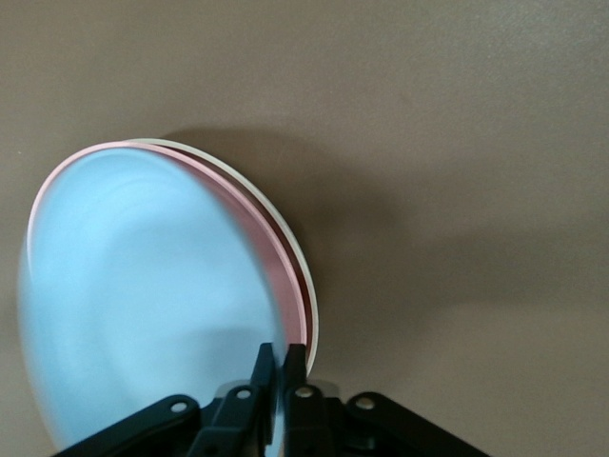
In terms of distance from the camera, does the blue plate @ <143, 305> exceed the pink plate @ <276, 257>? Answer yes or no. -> Yes.
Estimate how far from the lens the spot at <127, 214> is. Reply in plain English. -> The camera sees the spot at <127, 214> at a depth of 202 millimetres.
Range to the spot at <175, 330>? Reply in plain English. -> The camera sees the spot at <175, 330> at a depth of 212 millimetres.
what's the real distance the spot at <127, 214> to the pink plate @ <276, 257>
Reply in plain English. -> The spot at <127, 214> and the pink plate @ <276, 257> are 90 millimetres apart.
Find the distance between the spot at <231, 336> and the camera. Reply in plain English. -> The image puts the spot at <231, 336> at a depth of 196 millimetres.
